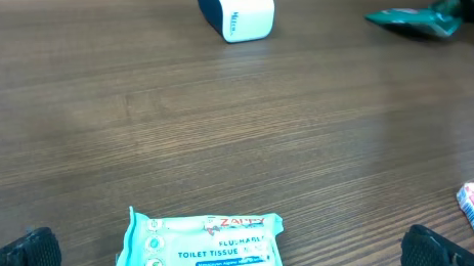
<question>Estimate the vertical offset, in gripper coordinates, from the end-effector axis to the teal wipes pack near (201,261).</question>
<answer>down by 104mm</answer>
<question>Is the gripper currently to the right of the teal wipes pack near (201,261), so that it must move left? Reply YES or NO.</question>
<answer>YES</answer>
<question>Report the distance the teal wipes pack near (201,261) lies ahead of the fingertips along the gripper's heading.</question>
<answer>87mm</answer>
